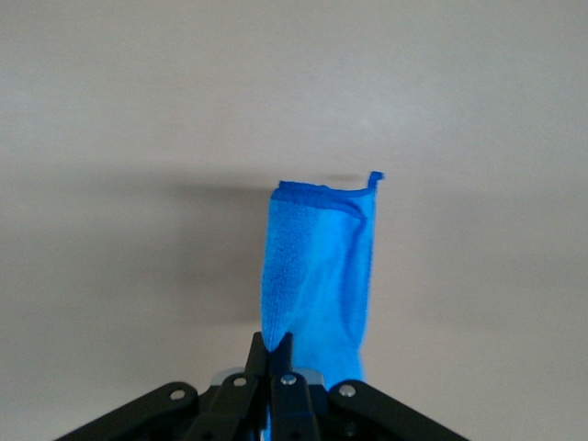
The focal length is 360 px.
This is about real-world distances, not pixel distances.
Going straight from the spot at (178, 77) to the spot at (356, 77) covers 18.2 cm.
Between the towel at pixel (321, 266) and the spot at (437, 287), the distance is 29.3 cm.
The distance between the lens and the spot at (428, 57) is 35.6 cm.
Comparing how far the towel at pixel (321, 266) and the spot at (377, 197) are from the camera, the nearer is the towel at pixel (321, 266).
